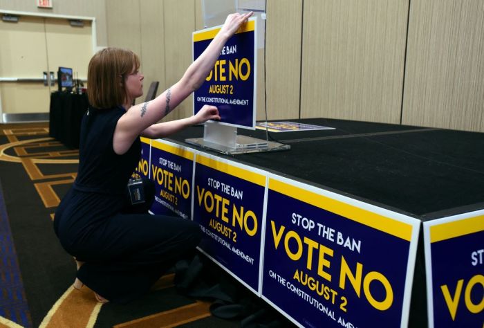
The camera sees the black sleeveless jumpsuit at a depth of 2.58 m.
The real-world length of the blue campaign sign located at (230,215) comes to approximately 0.59 m.
